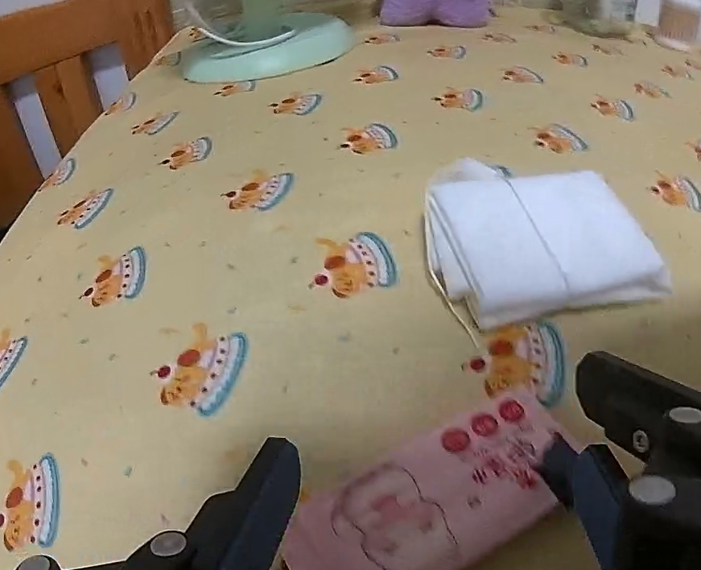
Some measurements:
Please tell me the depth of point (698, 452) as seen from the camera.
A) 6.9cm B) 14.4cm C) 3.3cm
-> A)
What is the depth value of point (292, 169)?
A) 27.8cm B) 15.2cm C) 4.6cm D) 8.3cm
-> A)
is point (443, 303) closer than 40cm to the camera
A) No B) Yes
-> B)
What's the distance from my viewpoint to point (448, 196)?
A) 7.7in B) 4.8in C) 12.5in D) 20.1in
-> A)
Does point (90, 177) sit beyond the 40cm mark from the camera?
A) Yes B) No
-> B)
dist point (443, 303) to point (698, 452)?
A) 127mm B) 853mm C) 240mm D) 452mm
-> A)
